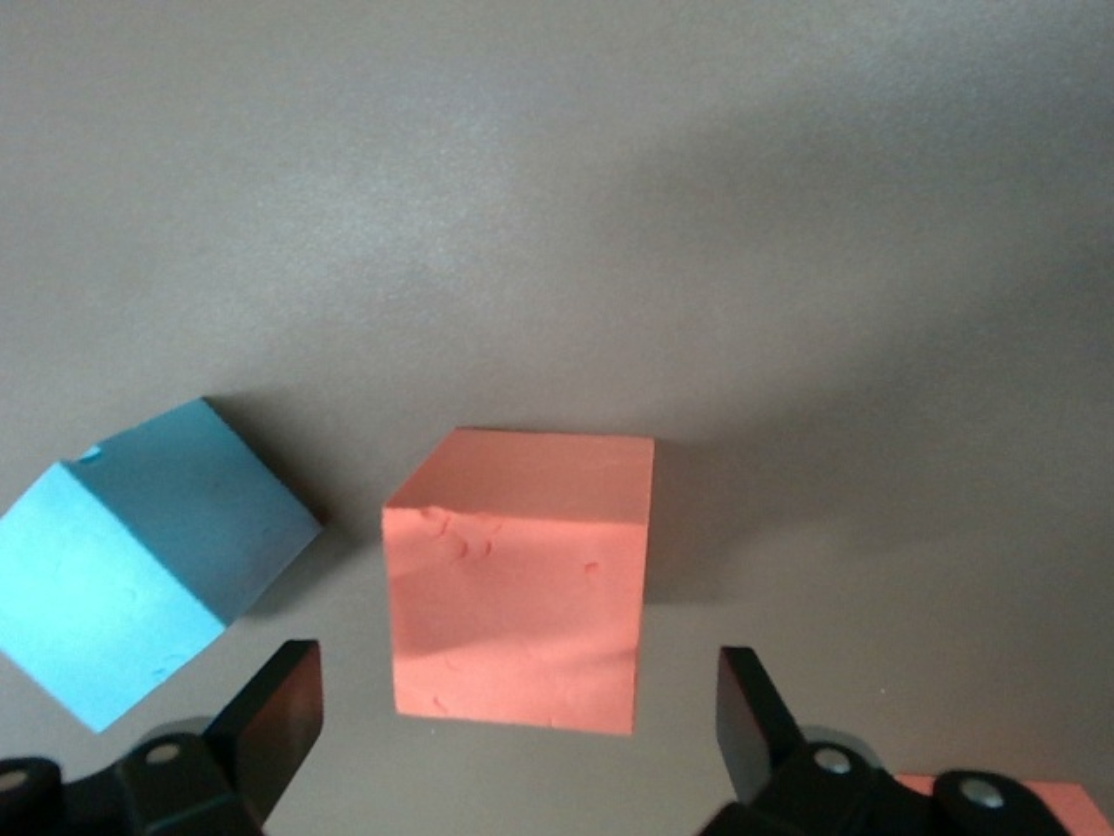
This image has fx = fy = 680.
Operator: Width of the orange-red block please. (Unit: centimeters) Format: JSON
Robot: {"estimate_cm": 6.0}
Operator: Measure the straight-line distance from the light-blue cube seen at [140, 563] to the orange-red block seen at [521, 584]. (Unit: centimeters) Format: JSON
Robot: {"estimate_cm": 9.9}
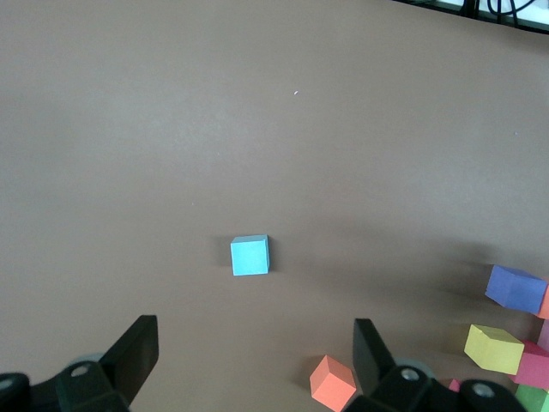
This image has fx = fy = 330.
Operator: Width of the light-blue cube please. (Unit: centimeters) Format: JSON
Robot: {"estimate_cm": 6.9}
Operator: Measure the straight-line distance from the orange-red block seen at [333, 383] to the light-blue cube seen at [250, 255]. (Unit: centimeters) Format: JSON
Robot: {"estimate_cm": 27.9}
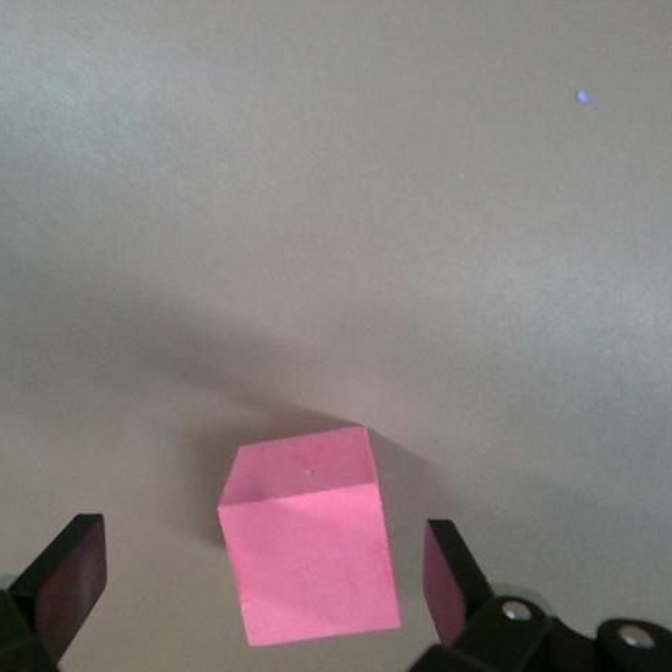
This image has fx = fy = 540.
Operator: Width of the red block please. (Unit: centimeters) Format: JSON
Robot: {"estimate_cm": 5.9}
